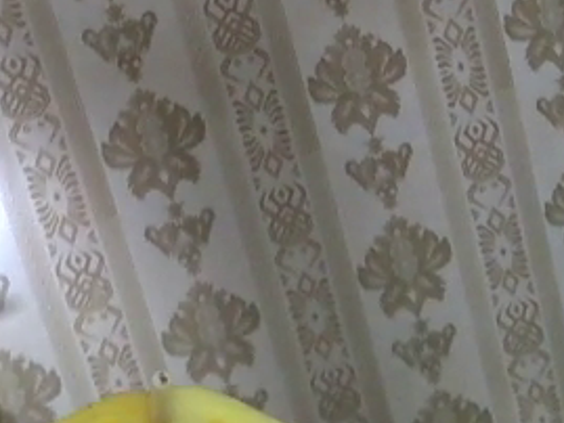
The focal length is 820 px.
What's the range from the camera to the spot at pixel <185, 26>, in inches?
The spot at pixel <185, 26> has a depth from the camera of 20.0 in.
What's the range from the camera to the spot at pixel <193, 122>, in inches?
The spot at pixel <193, 122> has a depth from the camera of 20.7 in.
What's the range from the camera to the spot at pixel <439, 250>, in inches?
The spot at pixel <439, 250> has a depth from the camera of 23.4 in.
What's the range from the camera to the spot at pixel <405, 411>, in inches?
The spot at pixel <405, 411> has a depth from the camera of 24.2 in.
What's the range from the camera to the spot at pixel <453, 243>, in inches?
The spot at pixel <453, 243> has a depth from the camera of 23.4 in.
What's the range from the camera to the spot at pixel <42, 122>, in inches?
The spot at pixel <42, 122> has a depth from the camera of 19.6 in.
